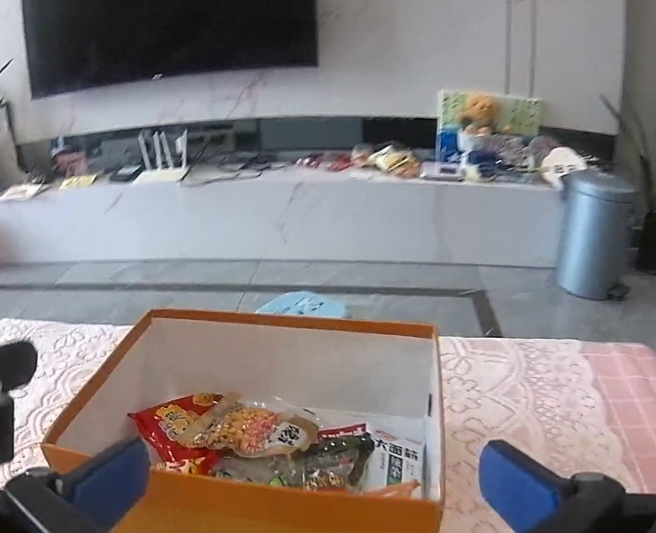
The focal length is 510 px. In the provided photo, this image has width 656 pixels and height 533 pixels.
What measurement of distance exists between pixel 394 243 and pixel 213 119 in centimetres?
85.5

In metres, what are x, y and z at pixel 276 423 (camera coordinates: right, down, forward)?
(-0.047, 0.144, 0.459)

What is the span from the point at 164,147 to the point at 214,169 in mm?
246

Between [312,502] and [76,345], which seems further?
[76,345]

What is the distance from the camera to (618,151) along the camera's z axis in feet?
6.051

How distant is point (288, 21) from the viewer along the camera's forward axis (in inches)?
66.00

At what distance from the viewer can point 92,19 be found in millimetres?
1690

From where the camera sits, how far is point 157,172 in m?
1.918

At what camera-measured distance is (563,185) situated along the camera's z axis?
5.426 feet

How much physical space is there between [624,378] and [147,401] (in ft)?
1.872

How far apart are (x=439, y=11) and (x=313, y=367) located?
64.60 inches

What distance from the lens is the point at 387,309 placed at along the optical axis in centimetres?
157.2

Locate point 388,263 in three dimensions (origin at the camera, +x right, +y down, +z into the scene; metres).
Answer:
(0.218, -0.014, 1.854)

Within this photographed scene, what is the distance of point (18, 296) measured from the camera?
1.720 metres

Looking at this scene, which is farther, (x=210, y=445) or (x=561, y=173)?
(x=561, y=173)

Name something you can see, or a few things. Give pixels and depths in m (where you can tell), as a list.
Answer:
- orange box (283, 522): 0.308 m
- grey bin (597, 235): 1.518 m
- blue stool (303, 305)
- white carton (395, 462): 0.433 m
- red packet (168, 418): 0.465 m
- long white TV bench (254, 220): 1.839 m

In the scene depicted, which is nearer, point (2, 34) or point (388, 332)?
point (388, 332)

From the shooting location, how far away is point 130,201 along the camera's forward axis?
1.831m
